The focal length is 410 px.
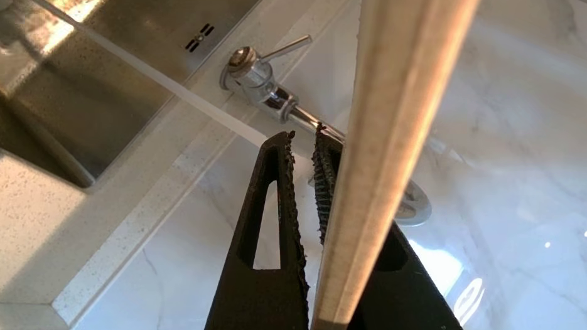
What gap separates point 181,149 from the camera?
0.59 metres

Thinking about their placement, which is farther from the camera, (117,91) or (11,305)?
(117,91)

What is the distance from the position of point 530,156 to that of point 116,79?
22.90 inches

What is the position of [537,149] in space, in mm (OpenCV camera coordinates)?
(334, -22, 576)

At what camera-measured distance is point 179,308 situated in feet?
1.77

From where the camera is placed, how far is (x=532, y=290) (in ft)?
1.69

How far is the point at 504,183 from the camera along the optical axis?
563 millimetres

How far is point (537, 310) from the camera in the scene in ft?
1.67

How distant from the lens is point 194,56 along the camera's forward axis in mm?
552

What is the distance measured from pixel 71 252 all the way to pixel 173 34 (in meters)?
0.33

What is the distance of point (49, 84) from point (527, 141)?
2.206ft

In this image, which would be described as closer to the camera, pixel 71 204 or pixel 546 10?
pixel 71 204

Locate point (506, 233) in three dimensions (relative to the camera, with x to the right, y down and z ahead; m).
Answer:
(0.275, 0.089, 0.542)

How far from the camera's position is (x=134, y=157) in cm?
51.8

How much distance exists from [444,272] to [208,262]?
12.26 inches

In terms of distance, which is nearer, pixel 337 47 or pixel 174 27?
pixel 174 27

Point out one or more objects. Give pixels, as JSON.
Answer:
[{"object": "steel sink", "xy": [115, 46]}]

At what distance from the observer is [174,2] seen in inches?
22.87
